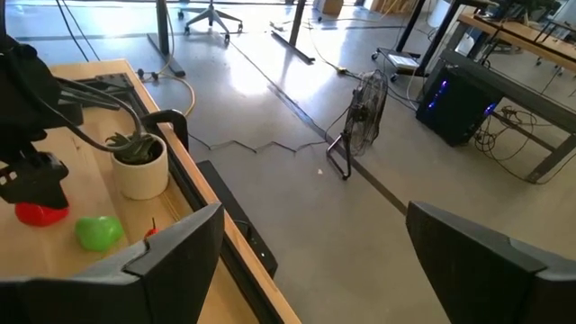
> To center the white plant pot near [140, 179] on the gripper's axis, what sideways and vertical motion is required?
23.3 cm left, 11.6 cm down.
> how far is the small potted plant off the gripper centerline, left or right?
23.3 cm left.
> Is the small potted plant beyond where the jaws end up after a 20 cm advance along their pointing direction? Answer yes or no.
Yes.
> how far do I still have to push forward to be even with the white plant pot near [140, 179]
Roughly 28.9 cm.
